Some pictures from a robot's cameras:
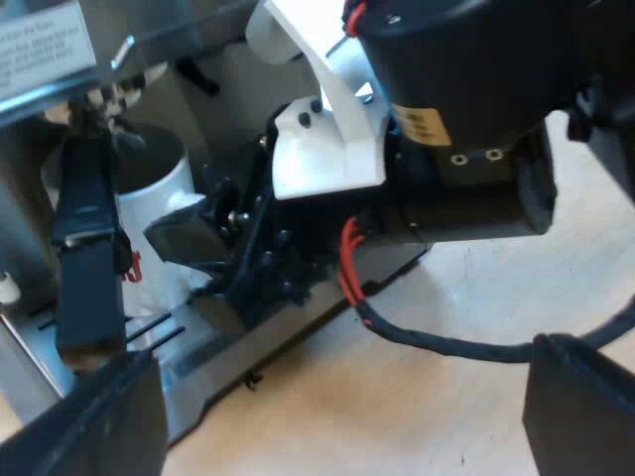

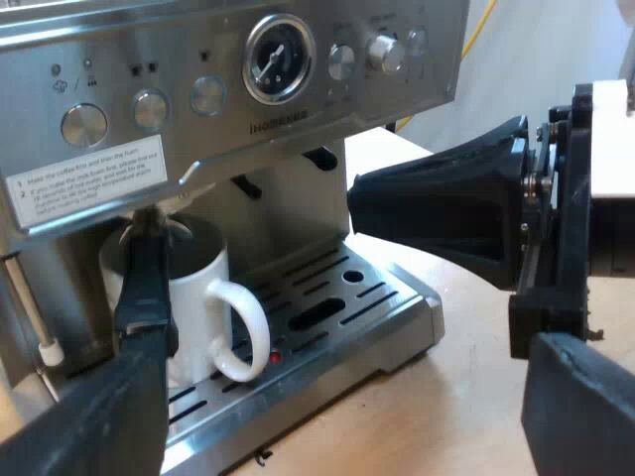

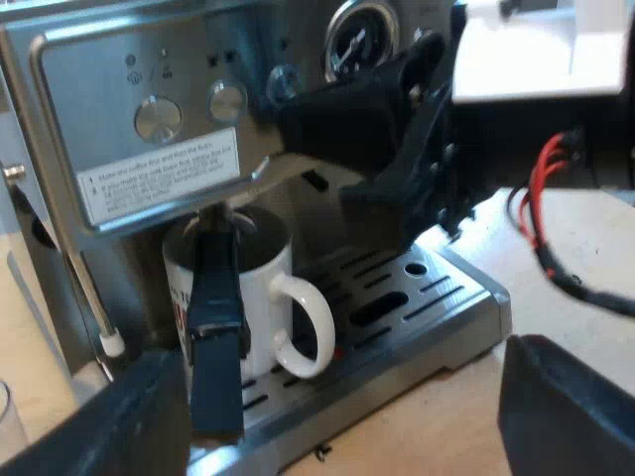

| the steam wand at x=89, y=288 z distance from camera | 14.2 in |
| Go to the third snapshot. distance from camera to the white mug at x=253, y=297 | 14.4 in |
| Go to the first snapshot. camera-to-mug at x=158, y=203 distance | 13.2 in |
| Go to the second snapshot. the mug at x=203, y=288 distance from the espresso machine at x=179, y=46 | 6.3 in |
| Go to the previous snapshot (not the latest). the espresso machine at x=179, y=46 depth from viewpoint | 10.5 in |
